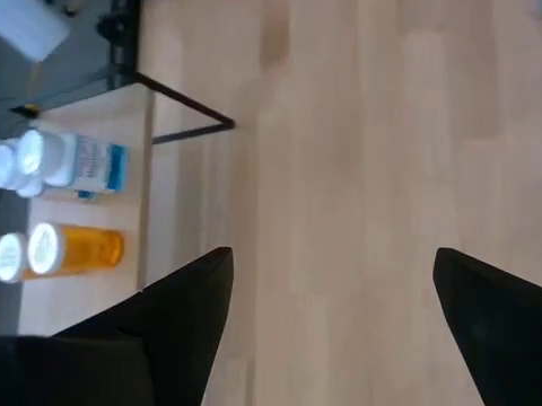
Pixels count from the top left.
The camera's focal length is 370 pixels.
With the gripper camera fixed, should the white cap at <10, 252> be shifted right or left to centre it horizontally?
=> right
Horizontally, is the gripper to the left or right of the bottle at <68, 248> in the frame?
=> right
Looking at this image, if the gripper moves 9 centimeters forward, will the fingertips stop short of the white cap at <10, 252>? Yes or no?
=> yes
